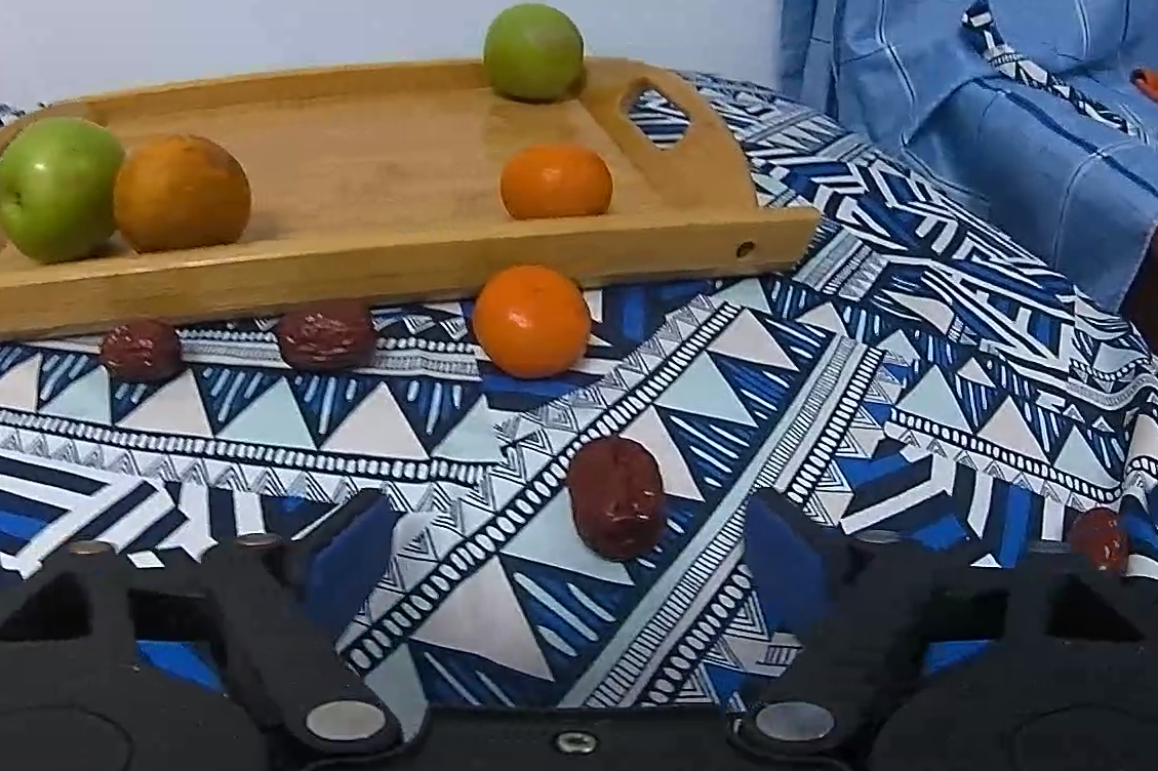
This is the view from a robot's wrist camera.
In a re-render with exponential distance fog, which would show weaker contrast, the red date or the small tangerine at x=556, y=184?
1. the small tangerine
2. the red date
1
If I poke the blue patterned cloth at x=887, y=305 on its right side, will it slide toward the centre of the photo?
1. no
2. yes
2
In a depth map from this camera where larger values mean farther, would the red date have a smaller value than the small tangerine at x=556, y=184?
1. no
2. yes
2
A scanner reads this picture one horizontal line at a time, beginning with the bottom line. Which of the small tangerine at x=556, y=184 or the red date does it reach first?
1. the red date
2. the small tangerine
1
